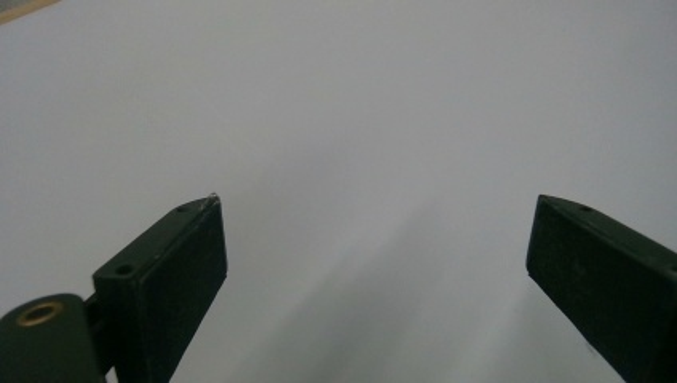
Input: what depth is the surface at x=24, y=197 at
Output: ~7.3 inches
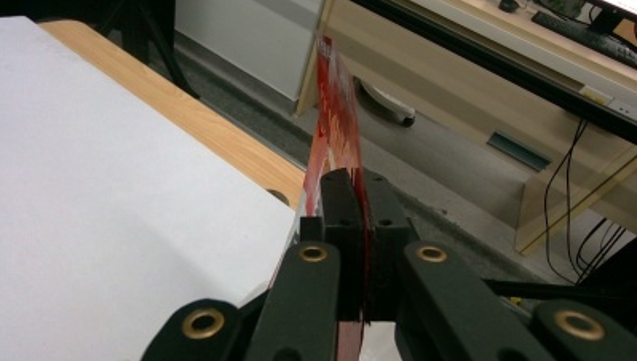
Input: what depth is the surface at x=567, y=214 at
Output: ~48.8 inches
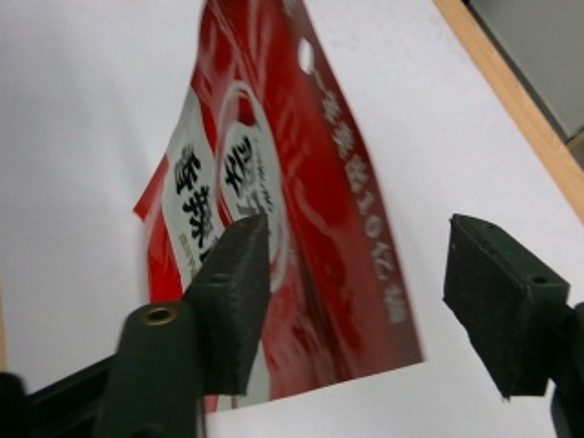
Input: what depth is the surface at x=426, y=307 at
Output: ~12.1 inches
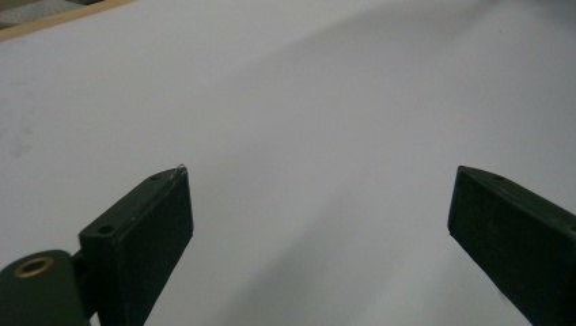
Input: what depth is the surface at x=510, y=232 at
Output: ~2.9 inches
